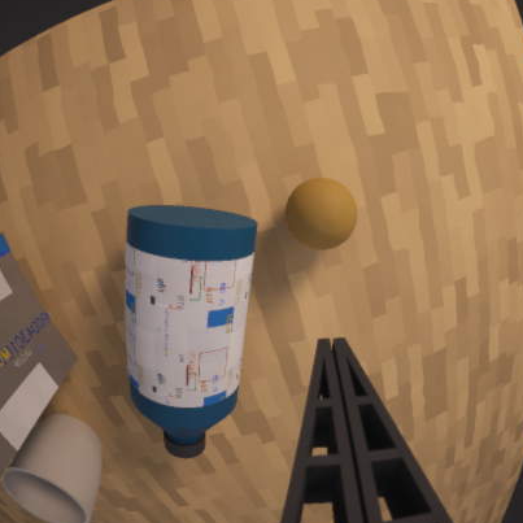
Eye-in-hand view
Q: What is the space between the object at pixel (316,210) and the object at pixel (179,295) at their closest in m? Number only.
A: 0.018
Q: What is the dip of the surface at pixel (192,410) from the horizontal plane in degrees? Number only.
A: 13
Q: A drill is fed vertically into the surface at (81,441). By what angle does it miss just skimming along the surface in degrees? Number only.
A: 9
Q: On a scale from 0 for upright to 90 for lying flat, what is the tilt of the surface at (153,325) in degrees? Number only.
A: 69
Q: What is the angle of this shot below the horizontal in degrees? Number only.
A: 74
